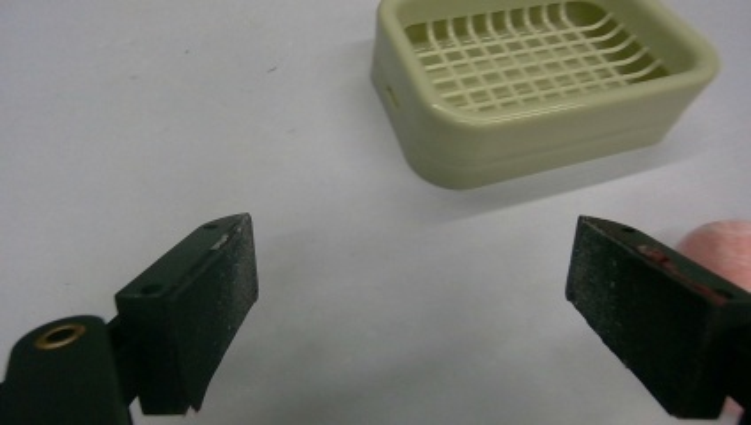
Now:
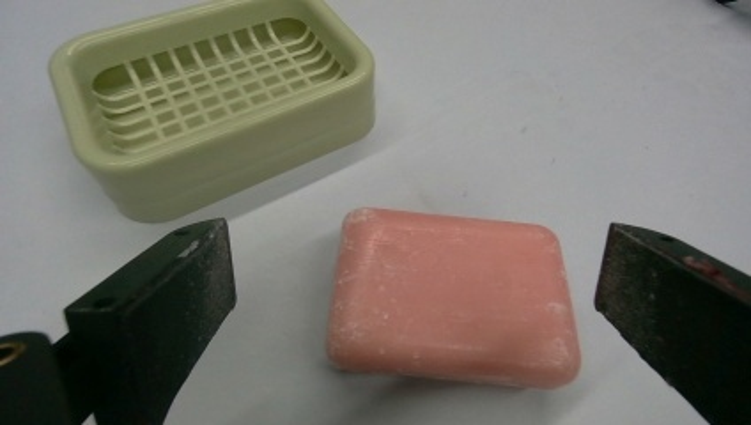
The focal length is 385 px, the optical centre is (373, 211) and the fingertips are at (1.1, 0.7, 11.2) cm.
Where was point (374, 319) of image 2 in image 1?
out of view
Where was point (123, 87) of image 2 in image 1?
[421, 45]
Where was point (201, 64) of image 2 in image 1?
[494, 35]
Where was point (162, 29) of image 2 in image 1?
out of view
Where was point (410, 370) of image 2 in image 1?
out of view
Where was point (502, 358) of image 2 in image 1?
out of view
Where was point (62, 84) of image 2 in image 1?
[393, 27]
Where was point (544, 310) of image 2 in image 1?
out of view
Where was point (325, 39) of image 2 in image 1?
[638, 31]
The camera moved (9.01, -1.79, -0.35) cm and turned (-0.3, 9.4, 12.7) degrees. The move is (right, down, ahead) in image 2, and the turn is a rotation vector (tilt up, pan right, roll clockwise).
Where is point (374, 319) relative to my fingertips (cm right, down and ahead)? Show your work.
Same point in image 1: out of view, so can't triangulate
Depth by eye: about 11.0 cm
Right of the camera = (x - centre x) * depth / focal length = (374 - 373) * 11.0 / 385 = 0.0 cm
Down from the camera = (y - centre y) * depth / focal length = (319 - 211) * 11.0 / 385 = 3.1 cm
Offset = (right, down, depth) - fingertips = (0.0, 3.1, 11.0) - (1.1, 0.7, 11.2) = (-1.1, 2.4, -0.2) cm
Between the fingers? no
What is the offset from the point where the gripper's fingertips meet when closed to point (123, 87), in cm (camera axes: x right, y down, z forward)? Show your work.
Same point in image 1: (421, 45)
Lens distortion: small
Corrected for the turn = (421, 45) rotated by (0.3, -9.4, -12.7) degrees = (320, 43)
Shift in x = 320 - 123 = 197 px
Pixels from centre = 320 - 373 = -53 px
Depth = (focal length * move right - pixels from centre * move ahead) / shift = (385 * 9.01 - (-53) * (-0.35)) / 197 = (3468.85 - 18.55) / 197 = 3450.3 / 197 = 17.5 cm
Right of the camera: about -11.5 cm
Down from the camera: about -5.7 cm
Offset = (right, down, depth) - fingertips = (-11.5, -5.7, 17.5) - (1.1, 0.7, 11.2) = (-12.6, -6.4, 6.3) cm
Between the fingers? no
